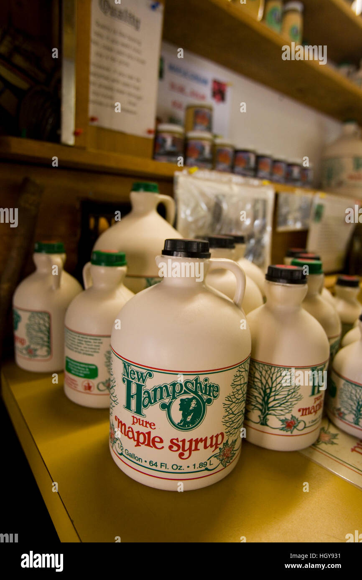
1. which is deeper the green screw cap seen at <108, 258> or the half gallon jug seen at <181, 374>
I'd go with the green screw cap.
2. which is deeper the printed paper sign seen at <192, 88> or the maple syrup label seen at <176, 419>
I'd go with the printed paper sign.
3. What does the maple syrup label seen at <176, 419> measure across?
About 12.9 centimeters, judging by the image.
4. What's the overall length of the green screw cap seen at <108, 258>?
I'd guess 4.3 centimeters.
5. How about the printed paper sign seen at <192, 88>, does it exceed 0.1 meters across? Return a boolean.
true
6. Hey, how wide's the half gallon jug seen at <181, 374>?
Something like 13.3 centimeters.
